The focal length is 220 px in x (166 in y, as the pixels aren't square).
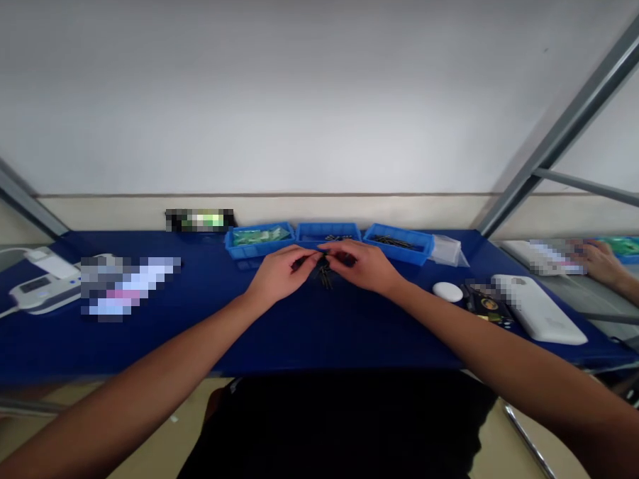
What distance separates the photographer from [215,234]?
59.6 cm

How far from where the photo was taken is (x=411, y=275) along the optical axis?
1.710 ft

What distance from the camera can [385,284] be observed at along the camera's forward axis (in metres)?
0.338

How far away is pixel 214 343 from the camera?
0.983ft

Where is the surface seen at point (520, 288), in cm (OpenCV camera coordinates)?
(36.3, 11.5, 39.5)

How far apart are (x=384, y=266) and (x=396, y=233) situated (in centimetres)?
21.5

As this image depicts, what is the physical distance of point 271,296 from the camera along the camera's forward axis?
350 mm

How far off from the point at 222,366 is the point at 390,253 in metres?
0.474

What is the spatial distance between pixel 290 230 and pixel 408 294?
299mm

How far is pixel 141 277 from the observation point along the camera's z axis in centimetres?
43.0

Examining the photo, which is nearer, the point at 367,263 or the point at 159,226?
the point at 367,263

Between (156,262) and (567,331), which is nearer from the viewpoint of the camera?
(567,331)

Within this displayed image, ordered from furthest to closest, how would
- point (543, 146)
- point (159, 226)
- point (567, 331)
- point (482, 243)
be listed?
point (482, 243)
point (159, 226)
point (543, 146)
point (567, 331)

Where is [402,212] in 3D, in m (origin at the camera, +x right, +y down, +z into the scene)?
(0.226, -0.096, 0.582)

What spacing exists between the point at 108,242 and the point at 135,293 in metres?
0.297

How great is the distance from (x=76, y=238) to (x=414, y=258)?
33.85 inches

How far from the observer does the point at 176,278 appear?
486mm

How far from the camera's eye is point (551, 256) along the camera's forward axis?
0.538 meters

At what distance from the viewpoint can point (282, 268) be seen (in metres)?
0.359

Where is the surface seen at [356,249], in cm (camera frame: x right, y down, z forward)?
(6.0, 2.1, 35.6)

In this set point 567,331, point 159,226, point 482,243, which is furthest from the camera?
point 482,243

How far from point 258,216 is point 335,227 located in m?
0.204
